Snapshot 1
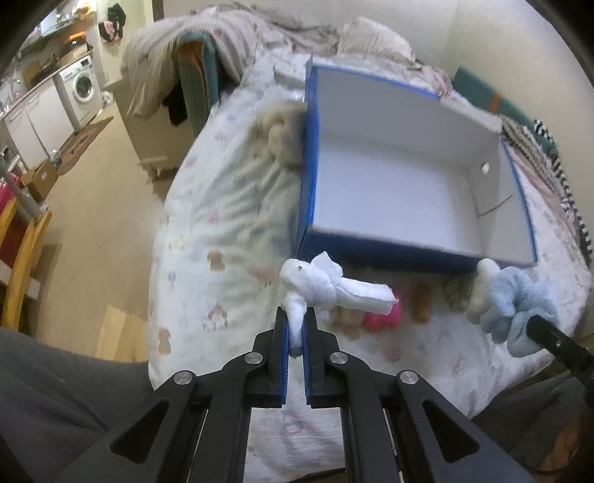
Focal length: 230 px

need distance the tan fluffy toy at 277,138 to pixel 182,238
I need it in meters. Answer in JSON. {"estimate_m": 0.203}
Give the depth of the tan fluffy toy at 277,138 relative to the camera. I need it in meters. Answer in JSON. {"estimate_m": 0.318}
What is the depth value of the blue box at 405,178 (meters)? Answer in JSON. {"estimate_m": 0.328}
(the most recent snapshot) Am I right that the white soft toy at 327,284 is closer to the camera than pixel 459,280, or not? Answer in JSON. {"estimate": true}
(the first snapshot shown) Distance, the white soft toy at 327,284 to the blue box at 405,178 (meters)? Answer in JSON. {"estimate_m": 0.298}
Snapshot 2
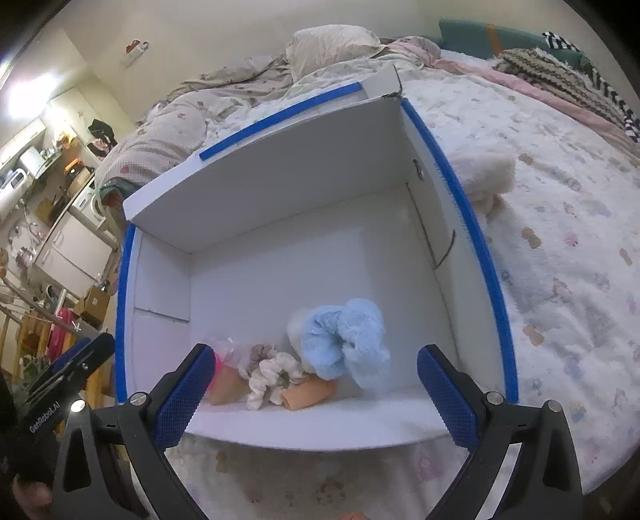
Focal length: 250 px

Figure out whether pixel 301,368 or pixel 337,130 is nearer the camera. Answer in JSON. {"estimate": "pixel 337,130"}
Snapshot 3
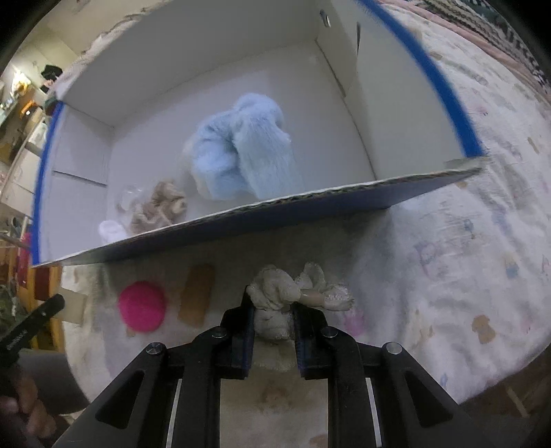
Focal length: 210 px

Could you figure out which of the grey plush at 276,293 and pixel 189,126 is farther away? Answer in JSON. {"estimate": "pixel 189,126"}
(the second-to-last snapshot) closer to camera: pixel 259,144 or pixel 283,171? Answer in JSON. {"estimate": "pixel 259,144"}
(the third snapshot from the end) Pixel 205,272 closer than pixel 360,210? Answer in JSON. {"estimate": true}
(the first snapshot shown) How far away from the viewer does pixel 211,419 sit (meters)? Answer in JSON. {"estimate_m": 0.047}
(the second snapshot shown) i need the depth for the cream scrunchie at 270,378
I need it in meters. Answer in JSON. {"estimate_m": 0.212}
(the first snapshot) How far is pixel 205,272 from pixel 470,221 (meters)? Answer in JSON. {"estimate_m": 0.430}
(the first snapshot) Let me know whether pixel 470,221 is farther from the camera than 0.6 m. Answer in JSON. {"estimate": false}
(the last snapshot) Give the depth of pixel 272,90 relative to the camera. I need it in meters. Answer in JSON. {"estimate_m": 0.183}
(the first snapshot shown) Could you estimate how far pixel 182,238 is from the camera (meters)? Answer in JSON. {"estimate_m": 0.275}
